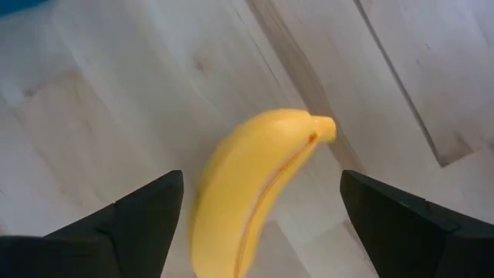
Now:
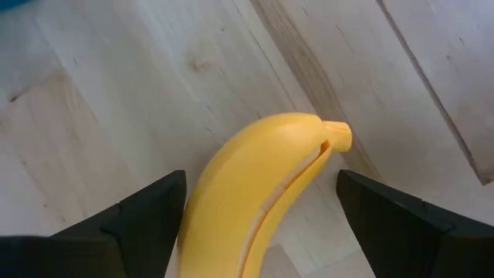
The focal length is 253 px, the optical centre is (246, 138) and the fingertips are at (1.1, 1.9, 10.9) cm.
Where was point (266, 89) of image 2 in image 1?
[263, 85]
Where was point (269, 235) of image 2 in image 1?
[264, 218]
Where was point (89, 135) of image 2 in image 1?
[101, 128]
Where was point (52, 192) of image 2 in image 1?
[68, 182]
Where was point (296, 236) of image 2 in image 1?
[288, 213]
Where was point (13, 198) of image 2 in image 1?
[32, 188]
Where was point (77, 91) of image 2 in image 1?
[90, 87]
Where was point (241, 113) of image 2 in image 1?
[241, 106]
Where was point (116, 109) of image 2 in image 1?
[127, 104]
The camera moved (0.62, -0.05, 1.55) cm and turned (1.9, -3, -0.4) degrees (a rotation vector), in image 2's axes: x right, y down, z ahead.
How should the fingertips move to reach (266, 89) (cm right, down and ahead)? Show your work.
Match in image 1: (263, 85)
Lens distortion: small
With the camera's turn undone = (263, 85) rotated by (-1.9, 3, 0.4) degrees = (277, 94)
Parallax in x = 277 - 266 = 11 px
Pixels from centre = 277 - 246 = 31 px
Depth = (focal length × move right - pixels from centre × move ahead) / parallax = (253 × 0.62 - 31 × 1.55) / 11 = (156.86 - 48.05) / 11 = 108.81 / 11 = 9.9 cm
Right of the camera = (x - centre x) × depth / focal length = (266 - 246) × 9.9 / 253 = 0.8 cm
Down from the camera = (y - centre y) × depth / focal length = (89 - 138) × 9.9 / 253 = -1.9 cm
From the fingertips = (right, down, depth) - fingertips = (0.8, -1.9, 9.9) - (1.1, 1.9, 10.9) = (-0.3, -3.8, -1.0) cm
Between the fingers? no
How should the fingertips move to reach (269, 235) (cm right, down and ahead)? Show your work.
Match in image 1: (264, 218)
Lens distortion: small
With the camera's turn undone = (264, 218) rotated by (-1.9, 3, 0.4) degrees = (277, 228)
Parallax in x = 277 - 269 = 8 px, too small to triangulate
Depth by eye ≈ 8.9 cm
Right of the camera = (x - centre x) × depth / focal length = (269 - 246) × 8.9 / 253 = 0.8 cm
Down from the camera = (y - centre y) × depth / focal length = (235 - 138) × 8.9 / 253 = 3.4 cm
From the fingertips = (right, down, depth) - fingertips = (0.8, 3.4, 8.9) - (1.1, 1.9, 10.9) = (-0.3, 1.5, -2.0) cm
Between the fingers? yes
